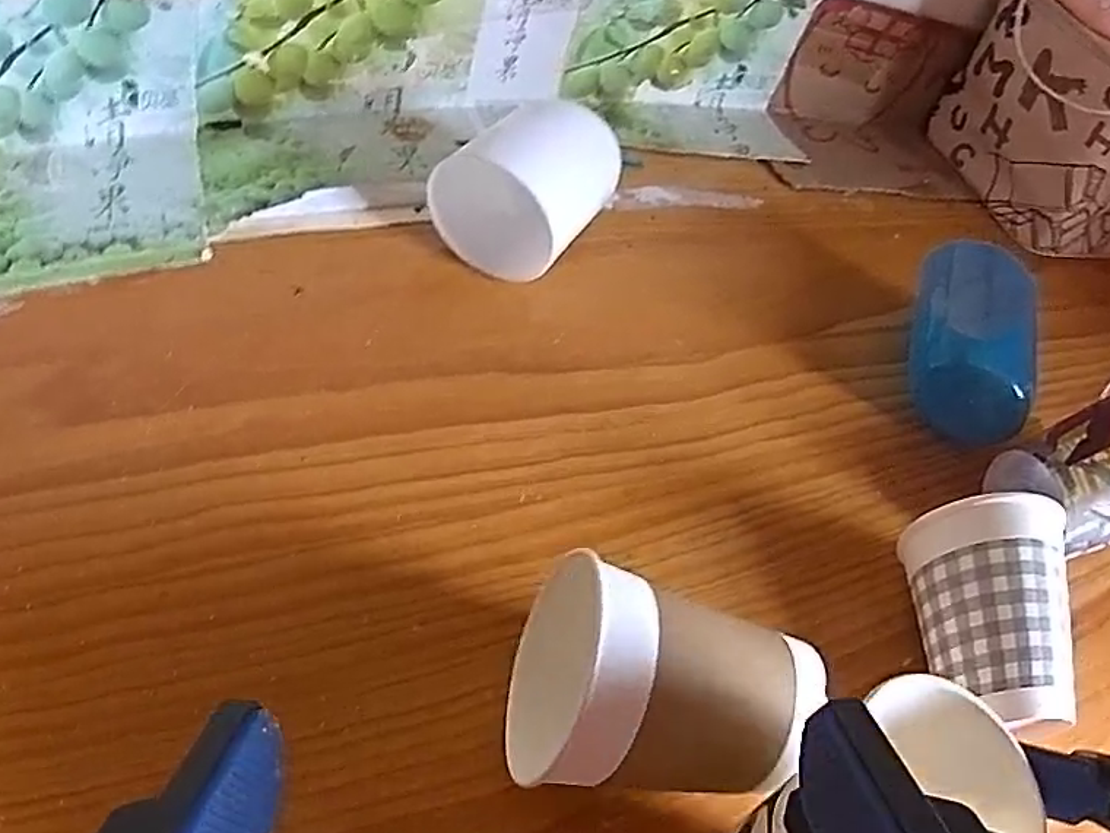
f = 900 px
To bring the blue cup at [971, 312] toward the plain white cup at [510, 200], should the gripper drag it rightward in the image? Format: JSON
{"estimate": "no"}
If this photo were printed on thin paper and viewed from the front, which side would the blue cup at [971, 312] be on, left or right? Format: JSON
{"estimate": "right"}
